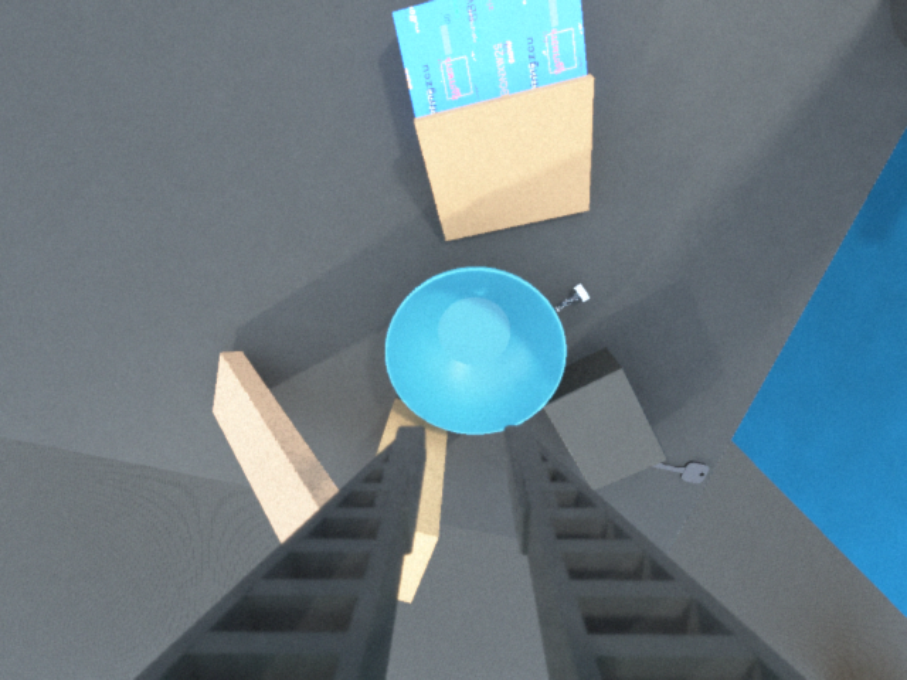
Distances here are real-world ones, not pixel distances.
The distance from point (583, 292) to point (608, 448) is 0.117 m.
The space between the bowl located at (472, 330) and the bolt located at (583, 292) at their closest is 0.020 m.
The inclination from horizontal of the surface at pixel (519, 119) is 27°.
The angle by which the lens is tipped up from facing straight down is 22°.
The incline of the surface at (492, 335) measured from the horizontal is 0°.
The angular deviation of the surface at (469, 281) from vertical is 42°.
